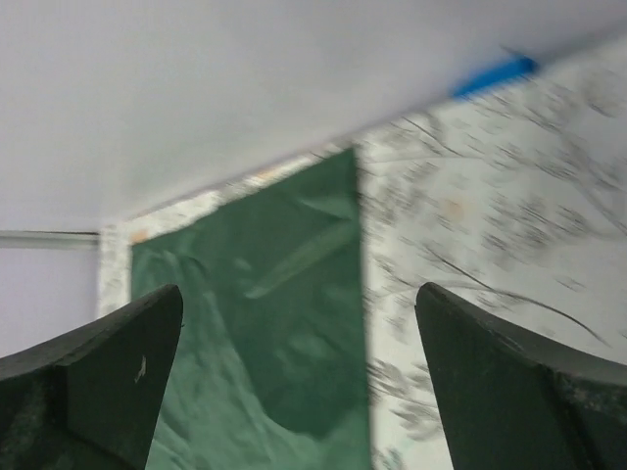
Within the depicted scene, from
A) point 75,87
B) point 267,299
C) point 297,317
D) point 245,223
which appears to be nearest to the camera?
point 75,87

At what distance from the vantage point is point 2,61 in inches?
7.11

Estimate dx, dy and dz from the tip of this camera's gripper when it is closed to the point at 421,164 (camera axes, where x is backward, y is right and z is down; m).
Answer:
(-0.057, 0.057, -0.054)

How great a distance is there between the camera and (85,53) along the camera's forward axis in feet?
0.57

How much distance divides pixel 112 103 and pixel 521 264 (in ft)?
0.70

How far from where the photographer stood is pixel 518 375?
8.0 centimetres

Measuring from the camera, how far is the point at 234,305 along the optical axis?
34.6cm

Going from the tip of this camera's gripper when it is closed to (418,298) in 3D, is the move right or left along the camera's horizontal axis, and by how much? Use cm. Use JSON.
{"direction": "right", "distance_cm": 4.2}

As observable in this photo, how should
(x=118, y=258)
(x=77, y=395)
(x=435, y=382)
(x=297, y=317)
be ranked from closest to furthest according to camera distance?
1. (x=77, y=395)
2. (x=435, y=382)
3. (x=297, y=317)
4. (x=118, y=258)

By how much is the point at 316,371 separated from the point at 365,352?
0.04m

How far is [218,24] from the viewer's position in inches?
6.08

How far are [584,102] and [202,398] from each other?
366mm

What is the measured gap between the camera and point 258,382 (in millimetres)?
309

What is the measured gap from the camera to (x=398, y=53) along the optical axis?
16.9 centimetres

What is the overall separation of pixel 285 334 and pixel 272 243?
0.216 feet

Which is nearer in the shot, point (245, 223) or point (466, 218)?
point (466, 218)

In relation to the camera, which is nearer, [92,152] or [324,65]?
[324,65]

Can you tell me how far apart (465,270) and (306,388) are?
133mm

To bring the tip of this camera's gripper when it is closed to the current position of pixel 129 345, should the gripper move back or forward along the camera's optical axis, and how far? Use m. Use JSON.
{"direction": "back", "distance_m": 0.046}

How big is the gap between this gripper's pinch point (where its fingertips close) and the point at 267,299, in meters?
0.16

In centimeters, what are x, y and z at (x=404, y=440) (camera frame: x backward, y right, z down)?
(-20.5, 4.4, 10.0)

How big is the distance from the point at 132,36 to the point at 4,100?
11.1cm

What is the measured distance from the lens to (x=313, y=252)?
0.27 metres

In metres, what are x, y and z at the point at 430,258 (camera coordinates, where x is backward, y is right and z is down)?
(-0.199, 0.054, 0.011)

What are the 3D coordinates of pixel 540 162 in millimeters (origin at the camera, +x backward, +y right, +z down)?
(-162, 86, -28)

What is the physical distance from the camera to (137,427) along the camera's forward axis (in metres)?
0.11

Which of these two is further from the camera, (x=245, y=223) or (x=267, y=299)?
(x=245, y=223)
